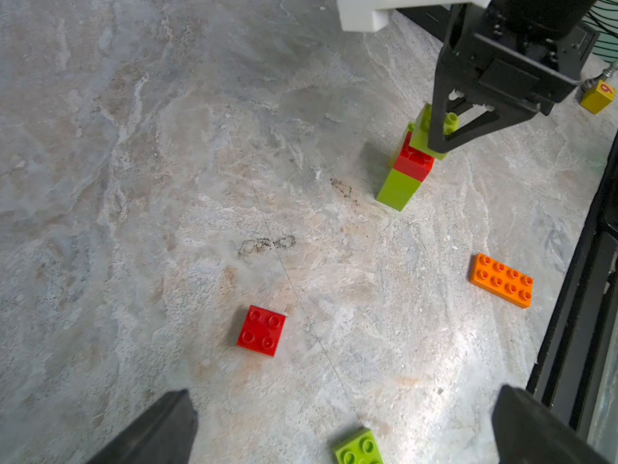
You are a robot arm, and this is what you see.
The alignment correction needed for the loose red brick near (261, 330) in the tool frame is 7 centimetres left and 10 centimetres down.
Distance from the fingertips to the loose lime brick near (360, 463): 19 centimetres.
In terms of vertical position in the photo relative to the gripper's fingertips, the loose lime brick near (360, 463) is further down.
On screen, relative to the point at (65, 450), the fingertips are higher.
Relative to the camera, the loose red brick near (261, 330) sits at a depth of 26 centimetres.
